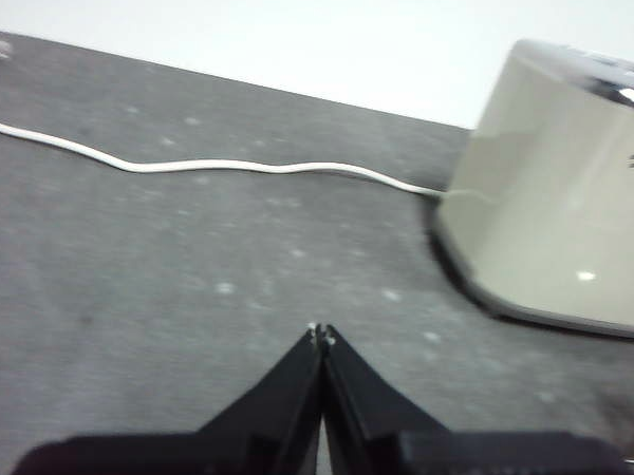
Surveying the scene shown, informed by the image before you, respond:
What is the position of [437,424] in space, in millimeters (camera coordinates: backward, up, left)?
(-82, -32, -21)

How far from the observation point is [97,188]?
39.2 cm

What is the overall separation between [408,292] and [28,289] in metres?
0.256

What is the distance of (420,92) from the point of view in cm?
79.1

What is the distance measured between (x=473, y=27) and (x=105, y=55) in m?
0.545

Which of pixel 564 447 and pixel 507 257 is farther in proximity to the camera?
pixel 507 257

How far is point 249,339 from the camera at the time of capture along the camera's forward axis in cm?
29.2

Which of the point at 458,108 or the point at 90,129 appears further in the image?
the point at 458,108

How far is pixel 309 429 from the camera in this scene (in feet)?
0.341

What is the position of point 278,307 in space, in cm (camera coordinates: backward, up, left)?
(-32.2, -4.7, 2.6)

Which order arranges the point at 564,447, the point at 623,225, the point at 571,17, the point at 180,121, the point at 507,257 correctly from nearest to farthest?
the point at 564,447 < the point at 623,225 < the point at 507,257 < the point at 180,121 < the point at 571,17

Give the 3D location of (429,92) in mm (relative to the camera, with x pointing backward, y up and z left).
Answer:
(-793, 239, -185)

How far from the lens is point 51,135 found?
1.467ft

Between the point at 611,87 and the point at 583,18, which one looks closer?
the point at 611,87

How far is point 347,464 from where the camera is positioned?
3.54 inches

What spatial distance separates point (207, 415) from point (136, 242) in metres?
0.153

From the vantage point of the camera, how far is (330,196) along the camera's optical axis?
1.569ft

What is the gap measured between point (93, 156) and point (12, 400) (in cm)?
25.6

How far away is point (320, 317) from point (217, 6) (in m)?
0.543

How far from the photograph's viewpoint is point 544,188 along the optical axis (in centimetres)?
30.8

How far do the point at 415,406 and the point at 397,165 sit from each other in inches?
20.88

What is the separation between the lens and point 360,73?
0.761m

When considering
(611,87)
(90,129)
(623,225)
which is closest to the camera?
(611,87)
